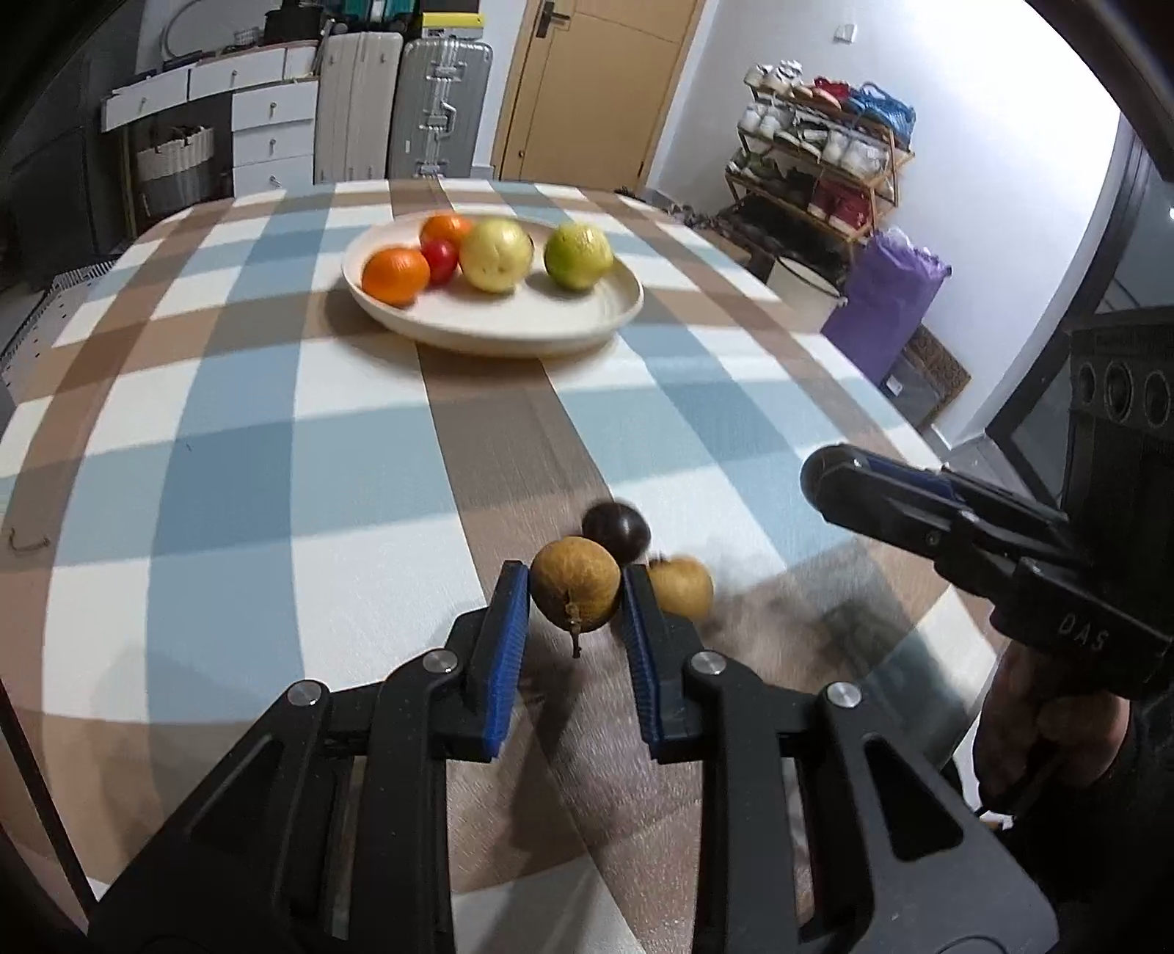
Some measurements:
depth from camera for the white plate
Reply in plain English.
Looks like 0.271 m.

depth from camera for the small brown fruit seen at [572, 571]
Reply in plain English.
Looks like 0.116 m.

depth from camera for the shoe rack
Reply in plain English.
Looks like 1.062 m.

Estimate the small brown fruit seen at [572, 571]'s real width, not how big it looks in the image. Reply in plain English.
Maybe 0.025 m.

